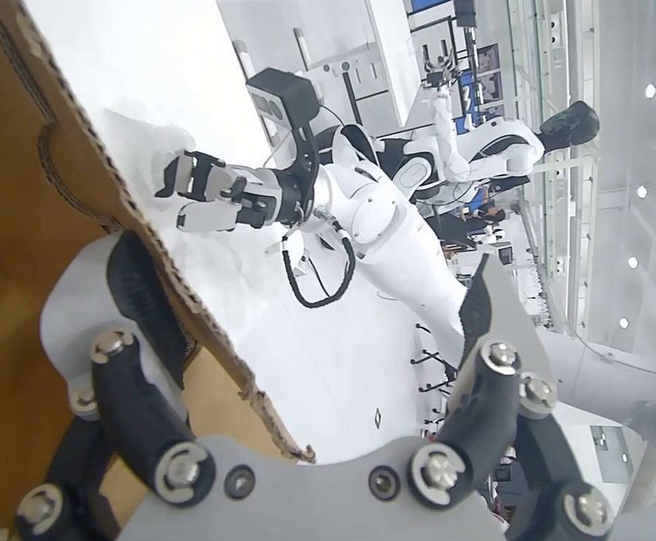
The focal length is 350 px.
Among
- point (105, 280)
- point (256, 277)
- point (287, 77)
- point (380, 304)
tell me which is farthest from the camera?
point (380, 304)

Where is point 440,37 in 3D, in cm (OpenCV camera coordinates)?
(83.7, -173.3, 241.4)

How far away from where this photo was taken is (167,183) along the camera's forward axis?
325 mm

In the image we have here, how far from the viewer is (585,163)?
5.222 metres

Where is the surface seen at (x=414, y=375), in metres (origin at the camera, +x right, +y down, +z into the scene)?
(0.943, 1.144, 3.897)

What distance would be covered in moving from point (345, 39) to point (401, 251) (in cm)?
323.7

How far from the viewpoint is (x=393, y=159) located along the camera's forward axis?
212.8 cm

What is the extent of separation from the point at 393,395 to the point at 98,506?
133.82 inches

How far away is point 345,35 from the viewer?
2.916 metres

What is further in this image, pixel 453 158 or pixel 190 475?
pixel 453 158

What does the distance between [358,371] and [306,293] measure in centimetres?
94.7

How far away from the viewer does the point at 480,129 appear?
1.650 metres

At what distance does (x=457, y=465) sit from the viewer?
0.203ft

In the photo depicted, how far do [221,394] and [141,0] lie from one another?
1.443ft

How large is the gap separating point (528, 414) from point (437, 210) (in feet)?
8.388

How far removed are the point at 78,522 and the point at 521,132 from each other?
1.882 m

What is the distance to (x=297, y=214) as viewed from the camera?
35.1 centimetres

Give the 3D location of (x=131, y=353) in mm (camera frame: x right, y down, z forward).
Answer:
(-46, 19, 78)

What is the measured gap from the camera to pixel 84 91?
0.969ft

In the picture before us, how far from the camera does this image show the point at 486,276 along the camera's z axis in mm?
113

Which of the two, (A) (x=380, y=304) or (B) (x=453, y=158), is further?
(A) (x=380, y=304)

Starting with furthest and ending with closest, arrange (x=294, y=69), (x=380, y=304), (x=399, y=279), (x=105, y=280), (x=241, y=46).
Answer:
1. (x=380, y=304)
2. (x=294, y=69)
3. (x=241, y=46)
4. (x=399, y=279)
5. (x=105, y=280)

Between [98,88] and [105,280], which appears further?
[98,88]
